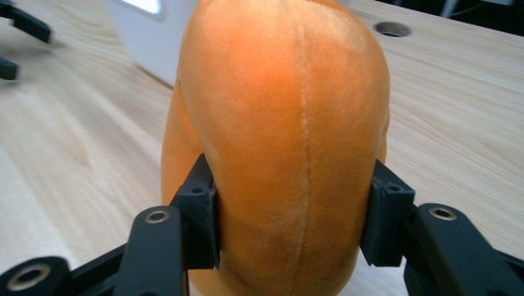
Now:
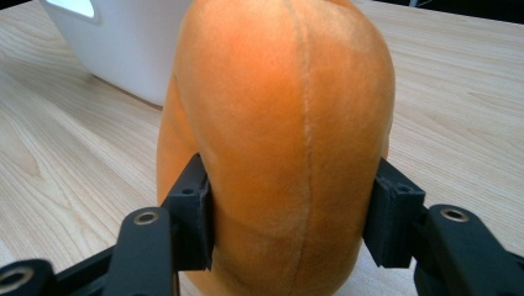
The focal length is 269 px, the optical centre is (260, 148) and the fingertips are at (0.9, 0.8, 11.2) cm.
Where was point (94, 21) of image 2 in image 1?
[156, 17]
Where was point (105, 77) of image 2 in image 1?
[151, 69]
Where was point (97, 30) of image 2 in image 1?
[156, 25]
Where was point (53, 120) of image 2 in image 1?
[100, 109]
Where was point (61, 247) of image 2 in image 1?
[110, 240]
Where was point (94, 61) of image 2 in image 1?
[143, 53]
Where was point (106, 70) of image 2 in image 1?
[154, 64]
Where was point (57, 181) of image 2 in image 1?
[104, 173]
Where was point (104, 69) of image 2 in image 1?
[152, 63]
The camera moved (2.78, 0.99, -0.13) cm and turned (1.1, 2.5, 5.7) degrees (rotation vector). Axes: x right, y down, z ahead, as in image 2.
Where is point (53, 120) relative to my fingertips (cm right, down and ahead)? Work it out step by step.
Same point in image 1: (100, 109)
Lens distortion: small
Corrected for the turn = (100, 109) rotated by (-1.1, -2.5, -5.7) degrees = (81, 130)
Parallax in x = 81 - 53 = 28 px
Pixels from centre = 81 - 260 = -179 px
Depth = (focal length * move right - pixels from centre * move ahead) / parallax = (269 * 2.78 - (-179) * (-0.13)) / 28 = (747.82 - 23.27) / 28 = 724.55 / 28 = 25.9 cm
Right of the camera ~ -20.2 cm
Down from the camera ~ -2.8 cm
From the fingertips = (right, down, depth) - fingertips = (-20.2, -2.8, 25.9) - (0.9, 0.8, 11.2) = (-21.1, -3.6, 14.7) cm
Would the fingertips close on that exact spot? no
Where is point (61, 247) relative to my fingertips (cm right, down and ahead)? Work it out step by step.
Same point in image 1: (110, 240)
Lens distortion: small
Corrected for the turn = (110, 240) rotated by (-1.1, -2.5, -5.7) degrees = (104, 264)
Parallax in x = 104 - 61 = 43 px
Pixels from centre = 104 - 260 = -156 px
Depth = (focal length * move right - pixels from centre * move ahead) / parallax = (269 * 2.78 - (-156) * (-0.13)) / 43 = (747.82 - 20.28) / 43 = 727.54 / 43 = 16.9 cm
Right of the camera ~ -12.7 cm
Down from the camera ~ 6.3 cm
From the fingertips = (right, down, depth) - fingertips = (-12.7, 6.3, 16.9) - (0.9, 0.8, 11.2) = (-13.6, 5.5, 5.7) cm
Would the fingertips close on that exact spot? no
